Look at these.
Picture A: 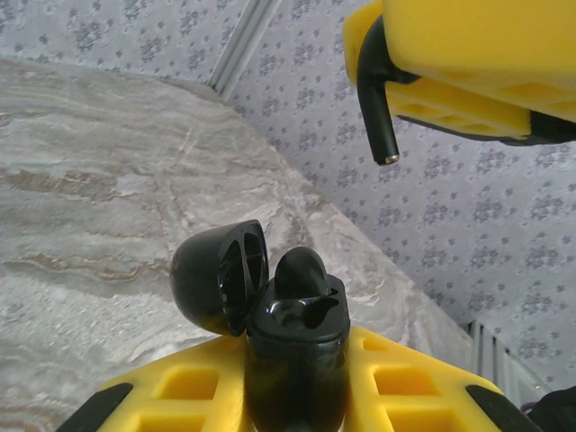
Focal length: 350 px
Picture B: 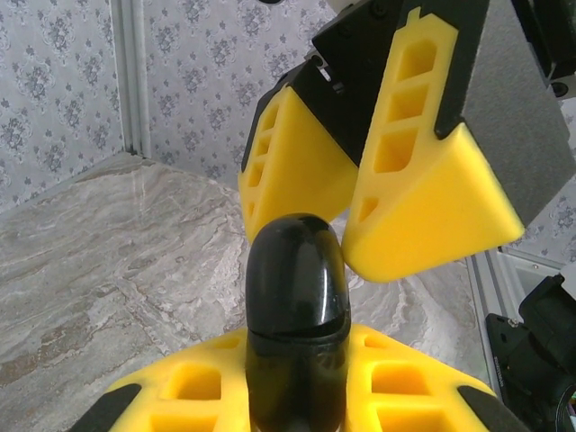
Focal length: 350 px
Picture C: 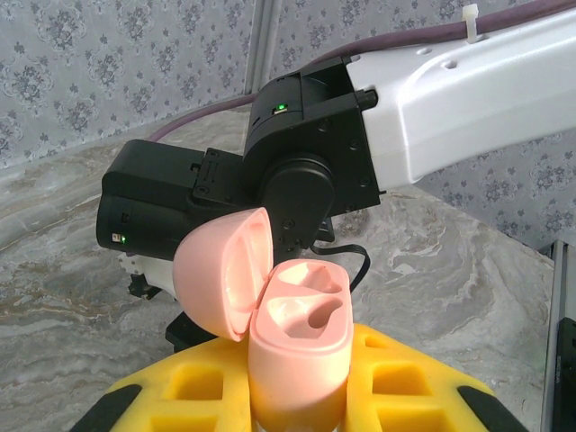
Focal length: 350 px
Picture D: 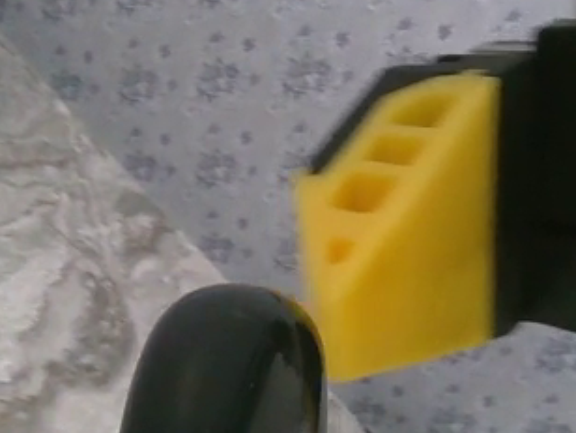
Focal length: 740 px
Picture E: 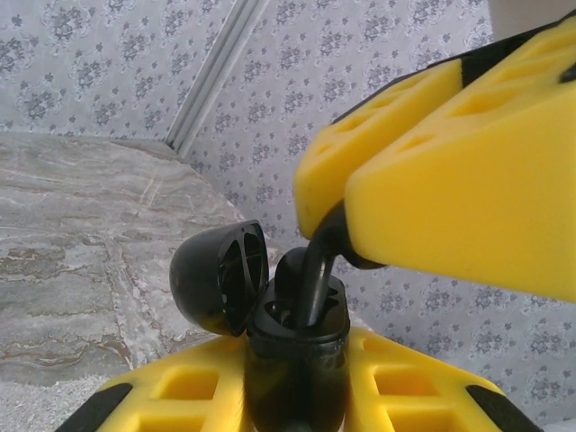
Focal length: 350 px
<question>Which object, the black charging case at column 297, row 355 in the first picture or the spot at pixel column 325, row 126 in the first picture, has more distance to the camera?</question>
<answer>spot at pixel column 325, row 126 in the first picture</answer>
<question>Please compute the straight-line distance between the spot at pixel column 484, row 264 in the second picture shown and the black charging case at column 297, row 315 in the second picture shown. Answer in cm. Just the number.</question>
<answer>67</answer>
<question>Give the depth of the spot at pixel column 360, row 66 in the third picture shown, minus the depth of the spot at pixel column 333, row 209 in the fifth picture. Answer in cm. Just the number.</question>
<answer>11</answer>
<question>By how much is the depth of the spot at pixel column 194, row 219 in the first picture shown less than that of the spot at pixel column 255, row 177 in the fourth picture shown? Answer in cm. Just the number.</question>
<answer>32</answer>
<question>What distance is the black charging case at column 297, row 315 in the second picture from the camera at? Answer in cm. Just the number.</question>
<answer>6</answer>
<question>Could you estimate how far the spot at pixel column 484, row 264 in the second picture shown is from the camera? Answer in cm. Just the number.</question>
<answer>64</answer>
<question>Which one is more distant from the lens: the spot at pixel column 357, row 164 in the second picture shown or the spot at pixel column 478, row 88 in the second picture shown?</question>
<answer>spot at pixel column 357, row 164 in the second picture shown</answer>
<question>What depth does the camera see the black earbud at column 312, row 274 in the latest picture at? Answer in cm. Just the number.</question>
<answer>7</answer>
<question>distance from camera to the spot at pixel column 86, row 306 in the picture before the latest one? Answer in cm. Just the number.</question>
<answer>52</answer>
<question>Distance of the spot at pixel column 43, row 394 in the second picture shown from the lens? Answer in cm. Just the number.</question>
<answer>33</answer>
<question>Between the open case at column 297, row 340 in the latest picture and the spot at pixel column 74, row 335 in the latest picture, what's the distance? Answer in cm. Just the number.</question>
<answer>34</answer>
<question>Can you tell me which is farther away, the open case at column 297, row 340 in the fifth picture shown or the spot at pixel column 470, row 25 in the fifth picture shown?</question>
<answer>spot at pixel column 470, row 25 in the fifth picture shown</answer>
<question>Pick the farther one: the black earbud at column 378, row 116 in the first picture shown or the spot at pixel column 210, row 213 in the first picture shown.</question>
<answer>spot at pixel column 210, row 213 in the first picture shown</answer>
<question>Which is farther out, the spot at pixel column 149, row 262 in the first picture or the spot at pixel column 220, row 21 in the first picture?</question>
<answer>spot at pixel column 220, row 21 in the first picture</answer>
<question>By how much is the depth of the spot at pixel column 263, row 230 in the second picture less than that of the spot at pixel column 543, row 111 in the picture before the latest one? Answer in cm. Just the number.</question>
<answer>9</answer>
